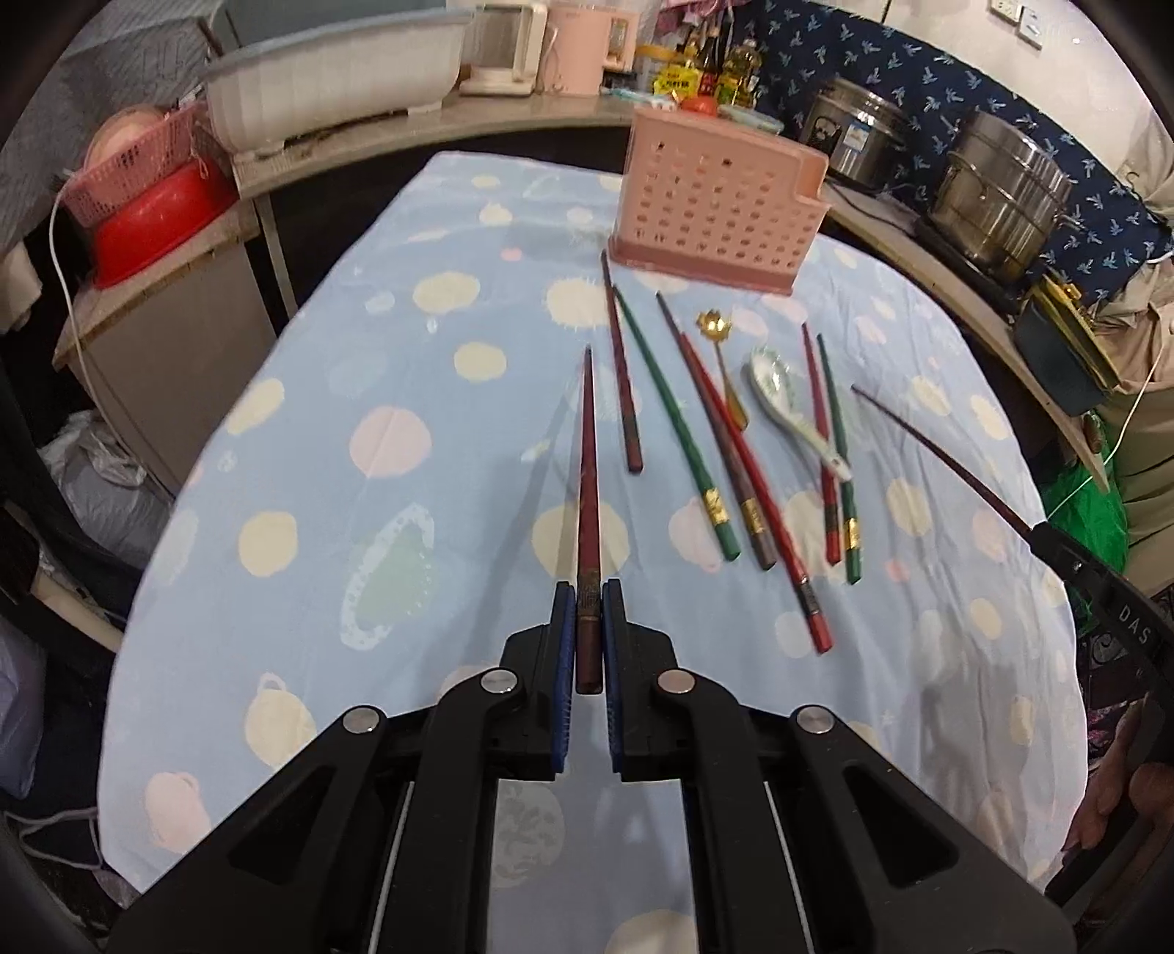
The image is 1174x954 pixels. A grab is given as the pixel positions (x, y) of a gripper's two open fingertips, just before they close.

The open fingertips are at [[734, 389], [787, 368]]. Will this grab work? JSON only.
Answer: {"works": true}

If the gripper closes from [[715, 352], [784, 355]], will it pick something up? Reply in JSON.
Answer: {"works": false, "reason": "slips"}

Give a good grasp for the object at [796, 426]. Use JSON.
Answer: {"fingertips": [[770, 433], [817, 424]]}

